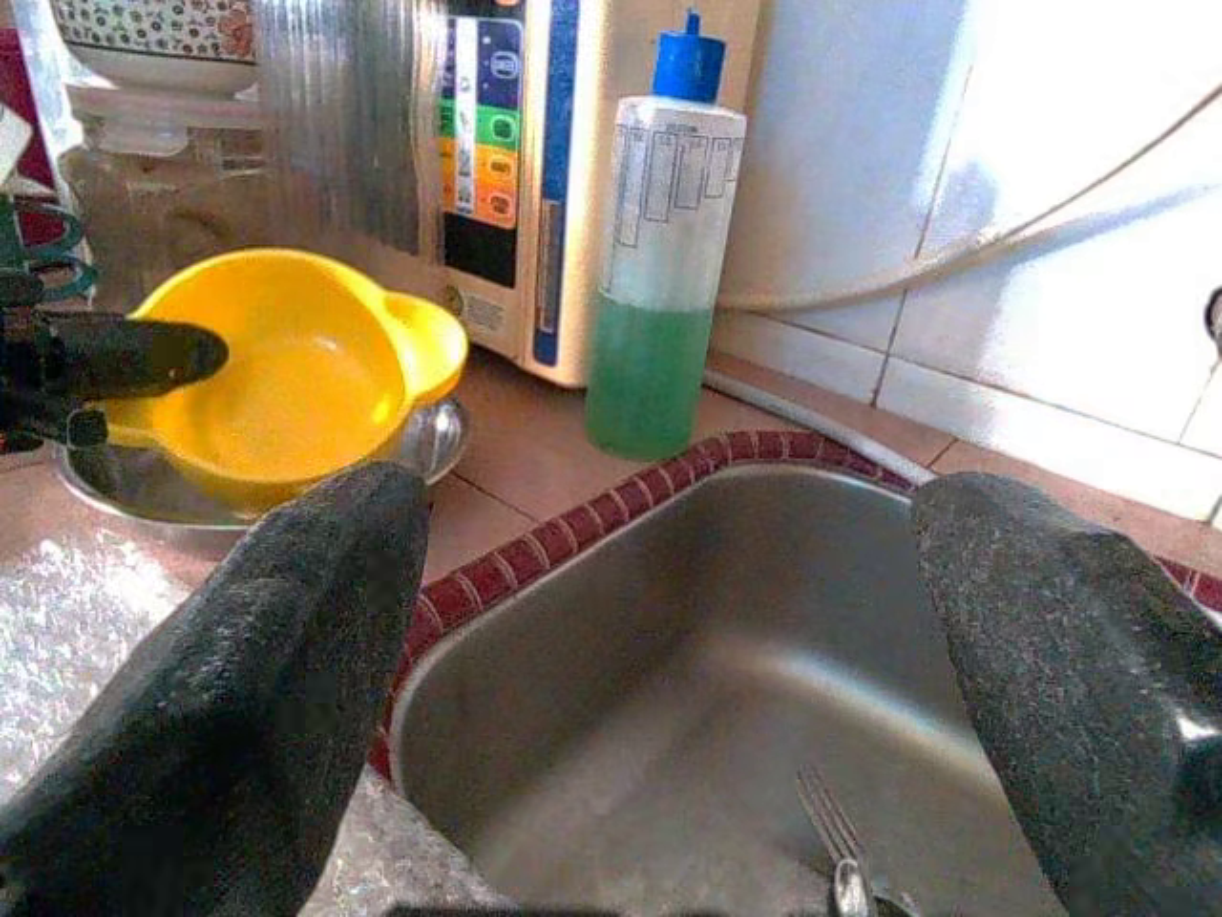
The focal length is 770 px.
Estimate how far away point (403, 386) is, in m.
0.302
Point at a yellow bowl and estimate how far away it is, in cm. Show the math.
Location: (337, 354)
Edge pixels: (227, 503), (333, 260)
Apparent size = sqrt((333 - 227)^2 + (503 - 260)^2) = 265 px
Physical size: about 10.7 cm
Depth = focal length * physical size / apparent size = 770 * 10.7 / 265 = 31.1 cm
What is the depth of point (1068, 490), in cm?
42.2
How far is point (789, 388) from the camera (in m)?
0.509
